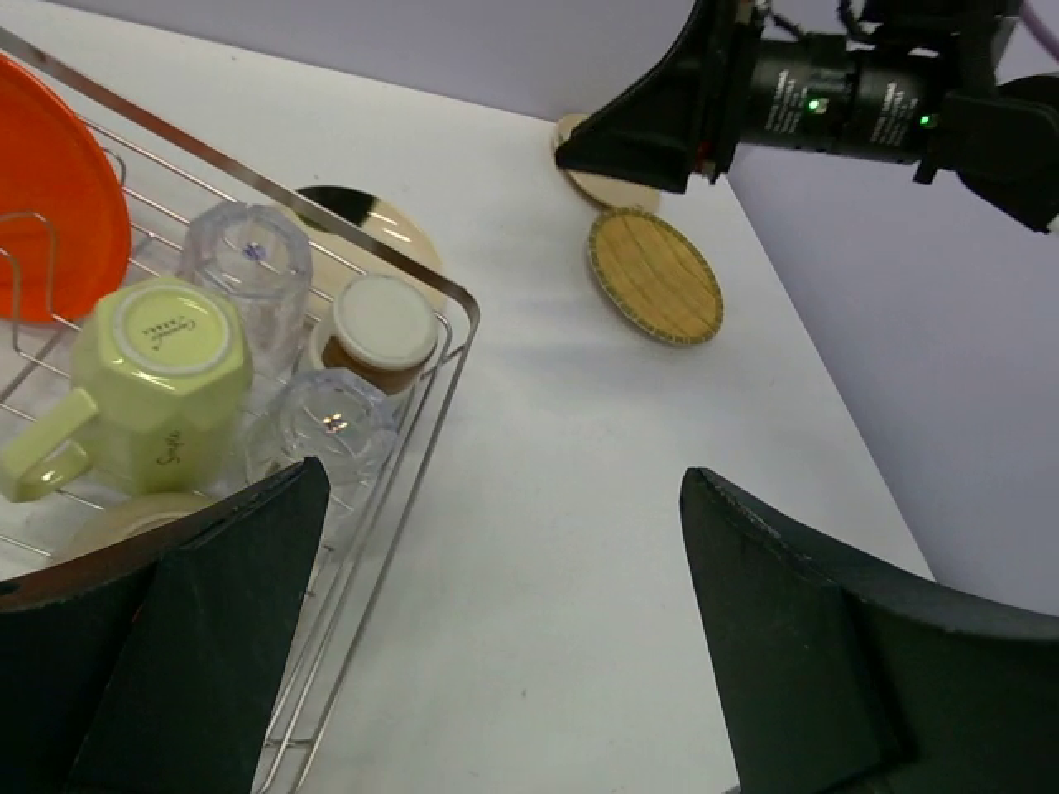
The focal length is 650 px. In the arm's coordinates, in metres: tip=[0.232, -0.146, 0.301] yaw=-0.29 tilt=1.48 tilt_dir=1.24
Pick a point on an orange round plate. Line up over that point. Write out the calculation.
Orange round plate: pixel (57, 174)
Where the gripper would land: (261, 680)
Error right in the image ≈ -0.172 m
Error up in the image ≈ 0.210 m
Image right, in the arm's axes = (cos(yaw), sin(yaw)) = (cos(-0.29), sin(-0.29)) = (0.958, -0.286)
Image up, in the arm's axes = (-sin(yaw), cos(yaw)) = (0.286, 0.958)
Move = error right × image right + error up × image up = -0.172 × (0.958, -0.286) + 0.210 × (0.286, 0.958) = (-0.105, 0.250) m
Goal = tip + move = (0.232, -0.146) + (-0.105, 0.250) = (0.127, 0.104) m
Length of the move = √((-0.105)² + 0.250²) = 0.271 m
Lined up before the move (within 0.02 m)? 0.271 ≥ 0.02, so no
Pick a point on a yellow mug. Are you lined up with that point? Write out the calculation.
Yellow mug: pixel (162, 368)
Where the gripper would land: (261, 680)
Error right in the image ≈ -0.089 m
Error up in the image ≈ 0.096 m
Image right, in the arm's axes = (cos(yaw), sin(yaw)) = (cos(-0.29), sin(-0.29)) = (0.958, -0.286)
Image up, in the arm's axes = (-sin(yaw), cos(yaw)) = (0.286, 0.958)
Move = error right × image right + error up × image up = -0.089 × (0.958, -0.286) + 0.096 × (0.286, 0.958) = (-0.058, 0.117) m
Goal = tip + move = (0.232, -0.146) + (-0.058, 0.117) = (0.174, -0.029) m
Length of the move = √((-0.058)² + 0.117²) = 0.131 m
Lined up (within 0.02 m)? 0.131 ≥ 0.02, so no
